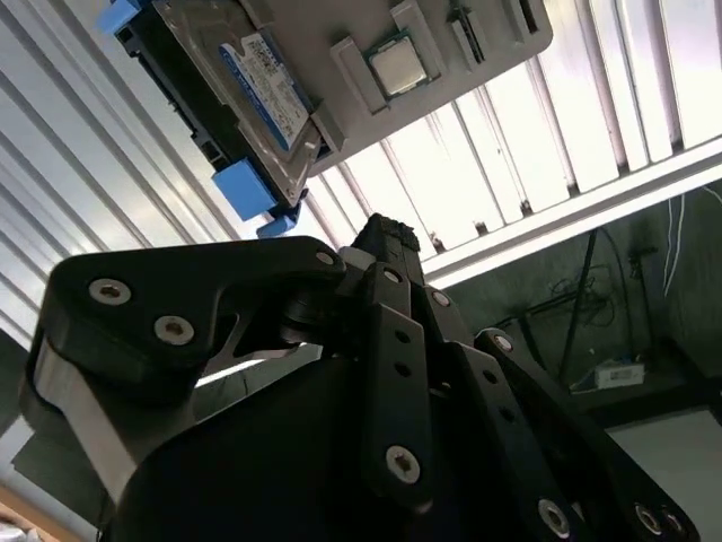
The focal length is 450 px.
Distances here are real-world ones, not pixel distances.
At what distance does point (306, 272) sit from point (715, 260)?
5.397ft

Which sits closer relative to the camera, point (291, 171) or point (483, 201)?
point (291, 171)

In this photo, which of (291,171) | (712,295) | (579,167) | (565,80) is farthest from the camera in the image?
(712,295)

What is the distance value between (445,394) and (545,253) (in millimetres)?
1367

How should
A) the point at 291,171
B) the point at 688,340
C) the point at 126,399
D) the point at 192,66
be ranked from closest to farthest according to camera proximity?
the point at 126,399 → the point at 192,66 → the point at 291,171 → the point at 688,340

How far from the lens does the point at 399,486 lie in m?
0.060

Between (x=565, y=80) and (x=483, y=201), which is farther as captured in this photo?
(x=483, y=201)

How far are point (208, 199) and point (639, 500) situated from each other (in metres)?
0.373

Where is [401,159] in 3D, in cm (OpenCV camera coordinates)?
(3.4, -8.8, 36.2)

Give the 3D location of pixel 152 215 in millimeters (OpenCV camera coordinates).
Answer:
(-185, -48, 400)

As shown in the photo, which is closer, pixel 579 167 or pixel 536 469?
pixel 536 469

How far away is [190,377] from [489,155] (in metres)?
0.334

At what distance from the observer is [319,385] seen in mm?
81

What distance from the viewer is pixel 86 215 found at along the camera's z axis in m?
0.403

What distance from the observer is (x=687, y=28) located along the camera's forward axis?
30.4 cm

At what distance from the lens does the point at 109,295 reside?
0.074 metres

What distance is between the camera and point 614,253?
4.378 ft

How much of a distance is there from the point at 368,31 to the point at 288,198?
0.532ft

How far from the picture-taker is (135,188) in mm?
386

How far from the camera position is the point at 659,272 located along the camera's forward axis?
4.461 ft

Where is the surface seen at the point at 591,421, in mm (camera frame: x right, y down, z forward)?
(53, 35, 101)

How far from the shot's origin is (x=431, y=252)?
40.6cm

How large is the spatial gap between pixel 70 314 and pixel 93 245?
0.410m
